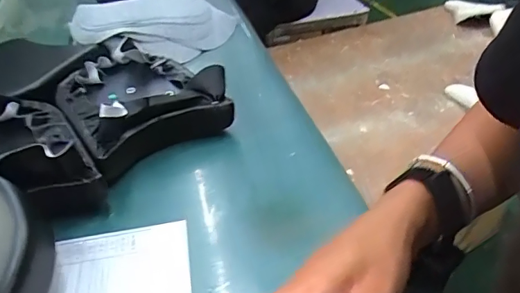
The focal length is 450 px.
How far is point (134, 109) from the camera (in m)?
0.535
